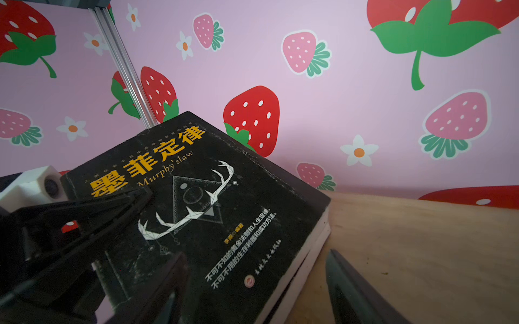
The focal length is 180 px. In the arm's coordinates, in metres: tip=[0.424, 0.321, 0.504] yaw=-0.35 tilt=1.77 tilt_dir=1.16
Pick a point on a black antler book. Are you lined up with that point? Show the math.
Black antler book: pixel (229, 211)
Where the gripper would land, going straight down: (270, 309)
Error right in the image ≈ -0.021 m
Error up in the image ≈ 0.056 m
Image right, in the arm's axes = (cos(yaw), sin(yaw)) = (cos(-0.35), sin(-0.35)) = (0.939, -0.343)
Image up, in the arm's axes = (-sin(yaw), cos(yaw)) = (0.343, 0.939)
Move = error right × image right + error up × image up = -0.021 × (0.939, -0.343) + 0.056 × (0.343, 0.939) = (-0.001, 0.060) m
New position = tip + move = (0.424, 0.321) + (-0.001, 0.060) = (0.423, 0.381) m
Length of the move = √((-0.001)² + 0.060²) = 0.060 m
Lined up (within 0.02 m)? 0.060 ≥ 0.02, so no
